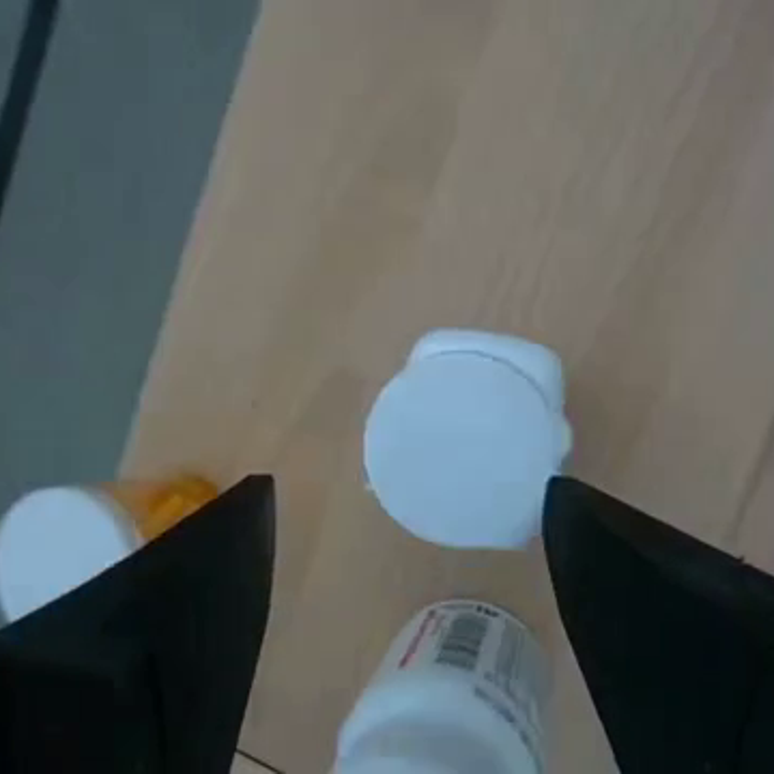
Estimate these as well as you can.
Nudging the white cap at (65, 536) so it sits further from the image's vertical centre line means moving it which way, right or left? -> left
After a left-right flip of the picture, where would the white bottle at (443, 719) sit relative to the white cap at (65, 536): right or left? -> left
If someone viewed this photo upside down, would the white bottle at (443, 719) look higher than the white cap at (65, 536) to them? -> yes
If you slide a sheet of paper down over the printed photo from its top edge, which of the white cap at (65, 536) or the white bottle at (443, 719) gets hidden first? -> the white cap
